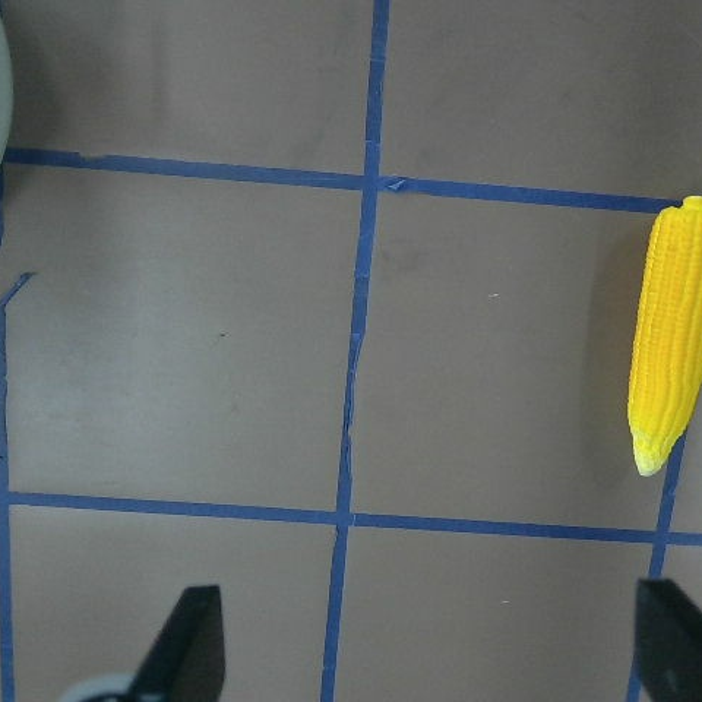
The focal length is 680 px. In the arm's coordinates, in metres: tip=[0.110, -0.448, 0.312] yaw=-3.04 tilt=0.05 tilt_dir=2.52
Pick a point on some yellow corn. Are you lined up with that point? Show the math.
Yellow corn: at (688, 262)
Where the gripper would land: (379, 375)
Offset right in the image ≈ 0.191 m
Offset up in the image ≈ 0.074 m
Image right, in the arm's axes = (cos(yaw), sin(yaw)) = (cos(-3.04), sin(-3.04)) = (-0.995, -0.101)
Image up, in the arm's axes = (-sin(yaw), cos(yaw)) = (0.101, -0.995)
Move = offset right × image right + offset up × image up = 0.191 × (-0.995, -0.101) + 0.074 × (0.101, -0.995) = (-0.183, -0.093) m
New position = tip + move = (0.110, -0.448) + (-0.183, -0.093) = (-0.073, -0.541) m
Length of the move = √((-0.183)² + (-0.093)²) = 0.205 m
Lined up (within 0.02 m)? 0.205 ≥ 0.02, so no
